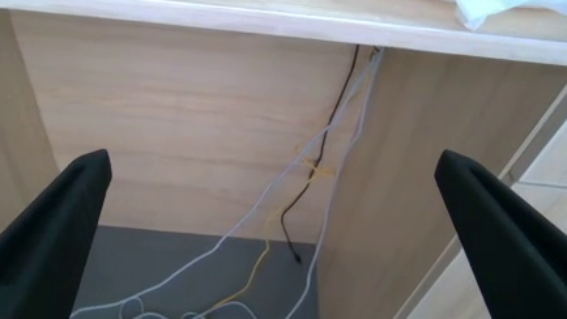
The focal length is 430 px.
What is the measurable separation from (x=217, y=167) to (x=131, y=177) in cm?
24.6

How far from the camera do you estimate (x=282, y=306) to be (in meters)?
1.209

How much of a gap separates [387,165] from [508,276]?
0.728 m

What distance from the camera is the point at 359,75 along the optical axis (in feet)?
3.052

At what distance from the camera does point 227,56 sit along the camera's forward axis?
918 millimetres

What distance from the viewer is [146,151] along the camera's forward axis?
43.23 inches

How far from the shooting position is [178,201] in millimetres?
1235

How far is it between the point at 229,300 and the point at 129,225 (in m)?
0.394

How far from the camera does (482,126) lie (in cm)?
53.2

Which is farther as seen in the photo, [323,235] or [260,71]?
[323,235]

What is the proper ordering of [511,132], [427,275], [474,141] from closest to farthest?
[511,132] < [474,141] < [427,275]

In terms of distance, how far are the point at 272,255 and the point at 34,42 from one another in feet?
2.776

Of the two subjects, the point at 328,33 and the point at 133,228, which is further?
the point at 133,228

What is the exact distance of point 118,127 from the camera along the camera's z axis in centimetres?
104.1

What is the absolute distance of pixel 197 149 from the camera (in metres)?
1.096

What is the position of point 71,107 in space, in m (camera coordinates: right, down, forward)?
(-0.506, -0.123, 0.998)

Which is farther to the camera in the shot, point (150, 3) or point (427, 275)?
point (427, 275)

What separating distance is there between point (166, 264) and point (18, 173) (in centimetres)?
49.9

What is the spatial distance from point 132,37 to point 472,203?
0.887m

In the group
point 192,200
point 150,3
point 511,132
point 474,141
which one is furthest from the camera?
point 192,200

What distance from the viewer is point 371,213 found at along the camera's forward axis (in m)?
0.875

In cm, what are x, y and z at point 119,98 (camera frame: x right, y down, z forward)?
(-38.1, -14.0, 98.3)

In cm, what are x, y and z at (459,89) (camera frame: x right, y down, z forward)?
(22.9, -9.1, 59.8)
